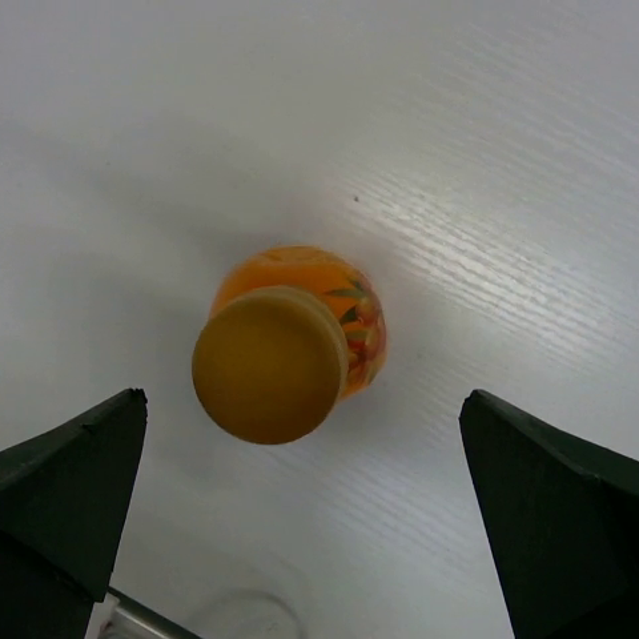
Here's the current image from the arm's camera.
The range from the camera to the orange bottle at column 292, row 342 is 5.0 inches.
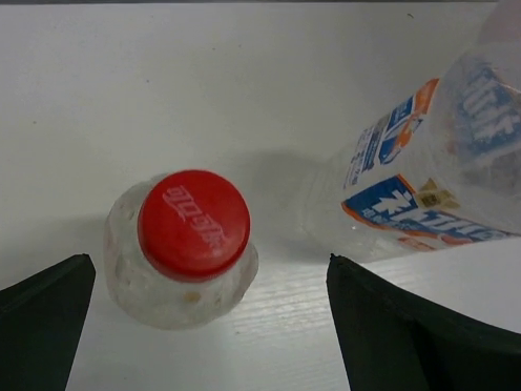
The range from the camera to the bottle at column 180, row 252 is 4.1 inches.
